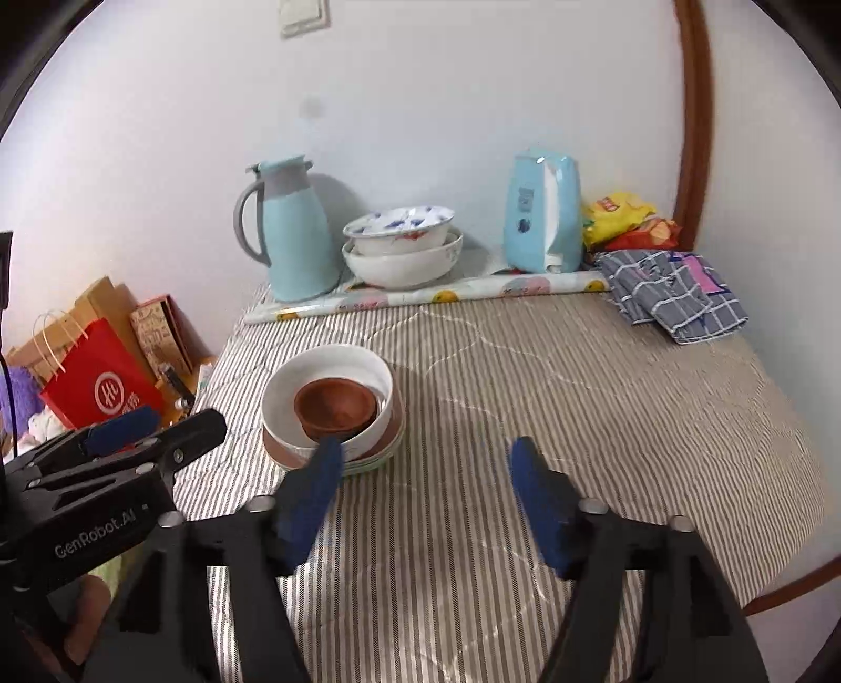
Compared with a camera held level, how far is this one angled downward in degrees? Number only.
40

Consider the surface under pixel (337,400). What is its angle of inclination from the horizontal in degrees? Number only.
14

